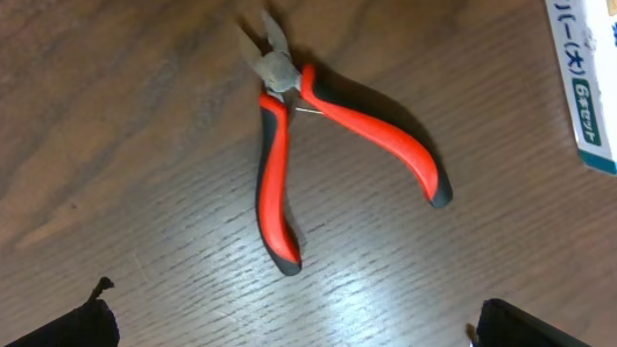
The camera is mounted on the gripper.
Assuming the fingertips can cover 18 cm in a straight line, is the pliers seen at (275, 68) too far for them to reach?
no

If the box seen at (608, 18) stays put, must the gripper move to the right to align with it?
yes

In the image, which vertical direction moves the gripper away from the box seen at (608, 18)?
down

